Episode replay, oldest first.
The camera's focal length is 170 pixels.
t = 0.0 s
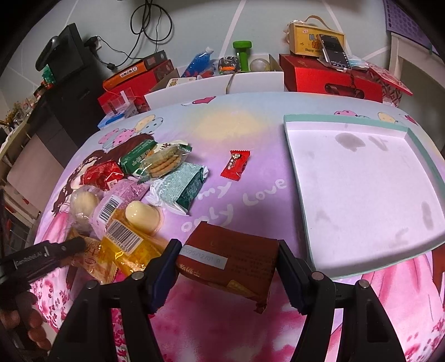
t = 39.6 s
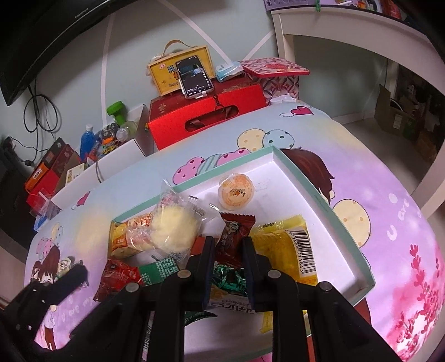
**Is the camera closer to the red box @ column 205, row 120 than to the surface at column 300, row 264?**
no

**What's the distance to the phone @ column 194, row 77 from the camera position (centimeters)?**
38.5

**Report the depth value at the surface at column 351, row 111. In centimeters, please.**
89.3

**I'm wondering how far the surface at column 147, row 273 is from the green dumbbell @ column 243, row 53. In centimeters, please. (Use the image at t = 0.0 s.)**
72.0

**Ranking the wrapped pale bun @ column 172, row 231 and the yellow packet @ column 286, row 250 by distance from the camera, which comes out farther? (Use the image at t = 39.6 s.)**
wrapped pale bun

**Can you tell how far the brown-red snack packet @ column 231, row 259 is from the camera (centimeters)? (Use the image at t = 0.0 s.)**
10.0

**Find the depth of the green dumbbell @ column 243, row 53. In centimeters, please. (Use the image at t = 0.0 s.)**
48.1

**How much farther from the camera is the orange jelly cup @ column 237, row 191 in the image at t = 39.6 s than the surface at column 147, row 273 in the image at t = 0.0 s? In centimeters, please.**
13.4

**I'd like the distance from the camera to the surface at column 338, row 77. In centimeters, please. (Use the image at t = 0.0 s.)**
32.2

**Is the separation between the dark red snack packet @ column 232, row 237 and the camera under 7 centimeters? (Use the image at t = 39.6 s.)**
no

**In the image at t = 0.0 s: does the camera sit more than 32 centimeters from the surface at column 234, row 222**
no

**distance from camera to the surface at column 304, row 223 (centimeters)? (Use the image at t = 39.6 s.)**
16.4

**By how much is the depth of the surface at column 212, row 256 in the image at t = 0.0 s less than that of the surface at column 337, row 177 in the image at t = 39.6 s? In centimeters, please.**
10.6

